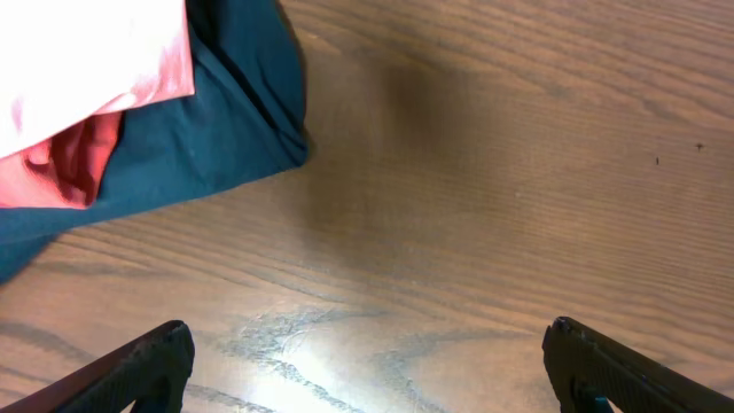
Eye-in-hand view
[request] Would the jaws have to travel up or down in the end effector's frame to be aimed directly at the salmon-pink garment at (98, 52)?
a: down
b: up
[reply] b
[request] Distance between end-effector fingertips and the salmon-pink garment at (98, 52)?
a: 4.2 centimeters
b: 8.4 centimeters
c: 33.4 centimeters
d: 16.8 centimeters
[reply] d
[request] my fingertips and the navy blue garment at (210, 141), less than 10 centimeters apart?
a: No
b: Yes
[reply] a
